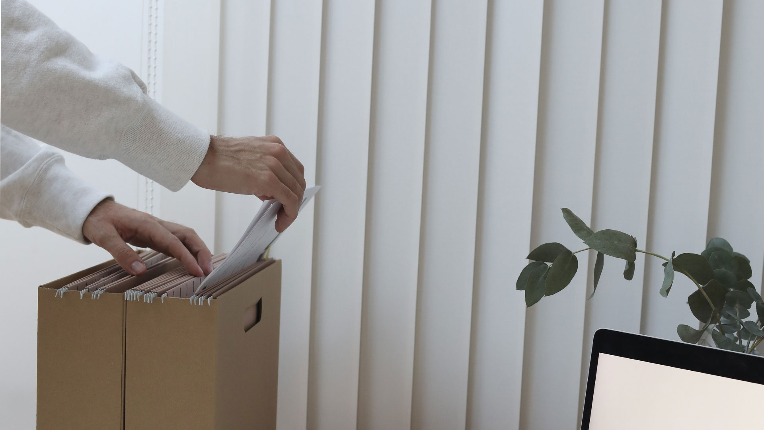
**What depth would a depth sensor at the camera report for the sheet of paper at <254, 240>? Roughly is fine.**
approximately 68 cm

